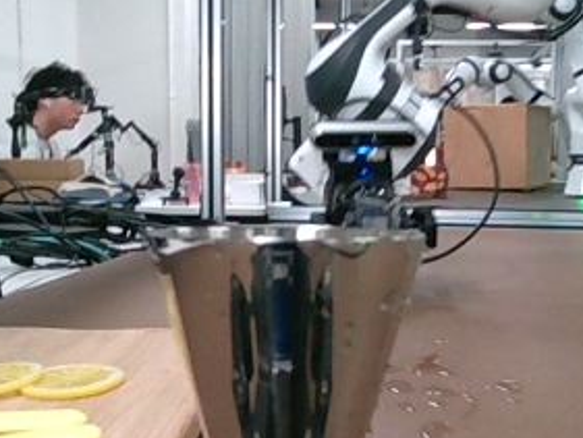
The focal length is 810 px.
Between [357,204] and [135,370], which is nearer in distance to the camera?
[135,370]

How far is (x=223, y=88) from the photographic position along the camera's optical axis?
1.732 m

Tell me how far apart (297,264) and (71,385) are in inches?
14.62

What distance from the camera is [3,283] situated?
0.953m

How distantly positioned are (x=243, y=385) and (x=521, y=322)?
63.6 cm

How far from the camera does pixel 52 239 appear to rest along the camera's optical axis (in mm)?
1181

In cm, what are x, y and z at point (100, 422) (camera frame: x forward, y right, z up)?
(39.3, -9.3, -10.0)

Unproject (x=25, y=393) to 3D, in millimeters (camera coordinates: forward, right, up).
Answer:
(438, -143, -95)

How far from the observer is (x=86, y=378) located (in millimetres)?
459

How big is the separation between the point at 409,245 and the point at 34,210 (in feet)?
4.339

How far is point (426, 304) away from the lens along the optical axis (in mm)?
792

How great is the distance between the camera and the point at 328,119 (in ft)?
2.948

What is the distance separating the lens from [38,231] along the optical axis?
4.057ft

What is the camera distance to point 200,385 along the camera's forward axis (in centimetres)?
11.8

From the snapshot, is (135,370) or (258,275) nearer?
(258,275)

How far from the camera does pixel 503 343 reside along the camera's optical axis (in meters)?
0.627

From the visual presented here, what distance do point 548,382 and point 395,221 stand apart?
0.336 m

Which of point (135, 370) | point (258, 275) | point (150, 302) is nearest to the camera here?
point (258, 275)

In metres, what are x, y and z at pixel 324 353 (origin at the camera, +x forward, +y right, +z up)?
(0.112, 0.005, -0.019)

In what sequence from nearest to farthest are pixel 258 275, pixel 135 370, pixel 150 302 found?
1. pixel 258 275
2. pixel 135 370
3. pixel 150 302

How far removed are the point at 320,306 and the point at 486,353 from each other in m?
0.515
